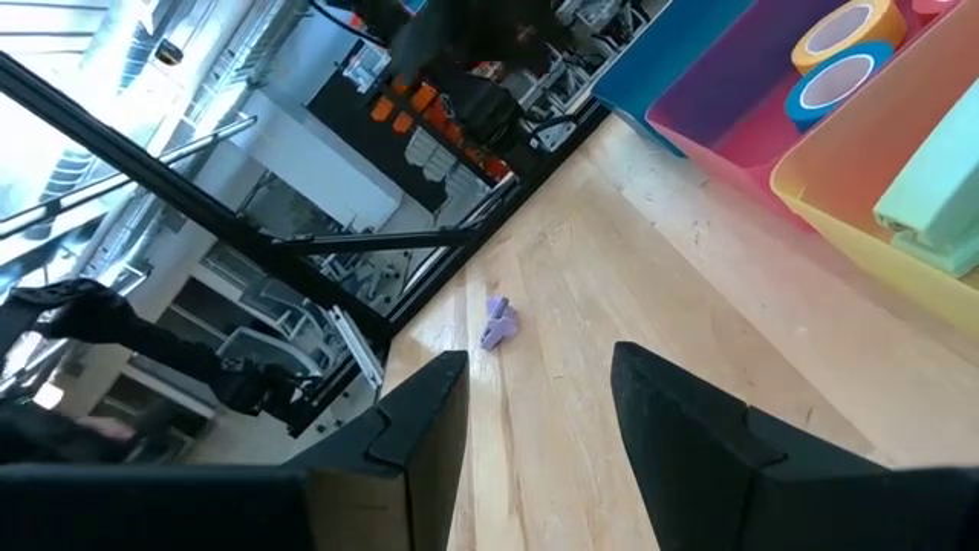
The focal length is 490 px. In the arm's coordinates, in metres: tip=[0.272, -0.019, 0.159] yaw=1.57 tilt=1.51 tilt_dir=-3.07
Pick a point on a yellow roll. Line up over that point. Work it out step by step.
Yellow roll: at (884, 25)
Going straight down, the gripper lands: below the image
Error right in the image ≈ 0.216 m
Error up in the image ≈ 0.257 m
Image right, in the arm's axes = (cos(yaw), sin(yaw)) = (cos(1.57), sin(1.57)) = (0.001, 1.000)
Image up, in the arm's axes = (-sin(yaw), cos(yaw)) = (-1.000, 0.001)
Move = error right * image right + error up * image up = 0.216 * (0.001, 1.000) + 0.257 * (-1.000, 0.001) = (-0.257, 0.216) m
Goal = tip + move = (0.272, -0.019) + (-0.257, 0.216) = (0.015, 0.197) m
Length of the move = sqrt((-0.257)^2 + 0.216^2) = 0.336 m
Lined up already (within 0.02 m)? 0.336 >= 0.02, so no
